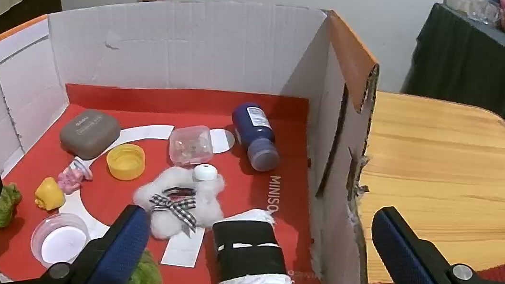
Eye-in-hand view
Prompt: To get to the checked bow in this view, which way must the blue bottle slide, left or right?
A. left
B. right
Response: A.

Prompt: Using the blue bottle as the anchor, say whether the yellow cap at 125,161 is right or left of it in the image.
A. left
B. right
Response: A.

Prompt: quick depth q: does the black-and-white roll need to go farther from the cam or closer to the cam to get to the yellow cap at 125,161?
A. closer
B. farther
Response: B.

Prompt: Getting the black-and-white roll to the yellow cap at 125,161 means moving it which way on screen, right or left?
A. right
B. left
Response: B.

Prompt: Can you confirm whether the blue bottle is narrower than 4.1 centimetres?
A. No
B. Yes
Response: B.

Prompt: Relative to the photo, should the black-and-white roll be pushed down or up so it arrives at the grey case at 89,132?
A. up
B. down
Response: A.

